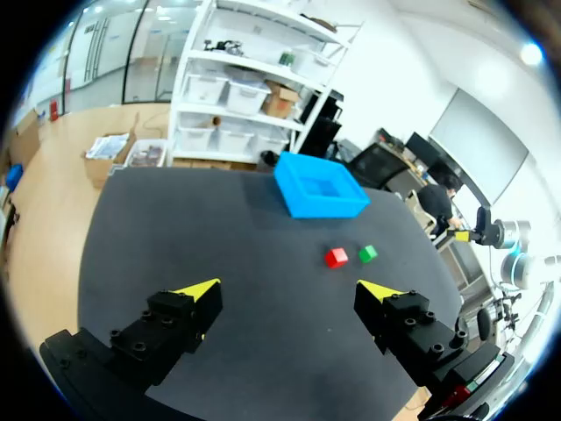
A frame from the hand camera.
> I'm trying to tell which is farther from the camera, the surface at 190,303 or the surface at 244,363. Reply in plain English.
The more distant is the surface at 244,363.
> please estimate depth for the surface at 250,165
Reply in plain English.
Looks like 1.67 m.
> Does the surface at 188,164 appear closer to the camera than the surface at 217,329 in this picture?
No.
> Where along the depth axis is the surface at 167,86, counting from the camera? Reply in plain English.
Close to 1.86 m.
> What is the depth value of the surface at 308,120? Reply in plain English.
Around 1.45 m.
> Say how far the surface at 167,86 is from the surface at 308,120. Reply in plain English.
About 2.36 m, straight-line.
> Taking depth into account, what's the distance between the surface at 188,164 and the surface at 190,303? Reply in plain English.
Estimated: 1.56 m.
